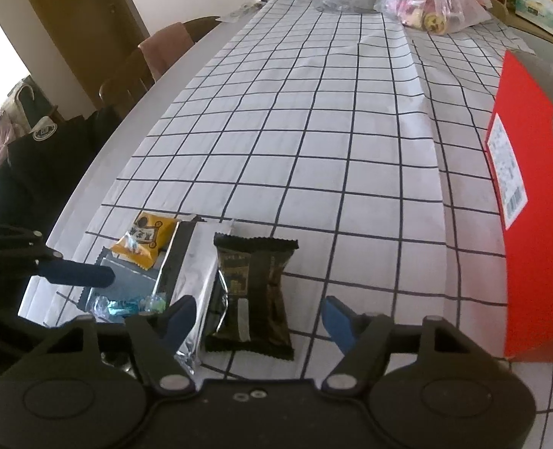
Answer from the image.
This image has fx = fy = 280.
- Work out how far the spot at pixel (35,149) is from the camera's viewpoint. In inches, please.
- 19.1 inches
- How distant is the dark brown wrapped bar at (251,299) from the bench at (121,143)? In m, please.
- 0.331 meters
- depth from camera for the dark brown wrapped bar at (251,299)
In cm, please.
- 15.6 centimeters
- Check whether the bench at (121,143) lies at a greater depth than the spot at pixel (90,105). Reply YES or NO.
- NO
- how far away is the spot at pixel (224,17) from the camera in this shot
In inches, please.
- 25.1 inches
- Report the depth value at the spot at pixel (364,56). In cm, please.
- 34.8 centimeters
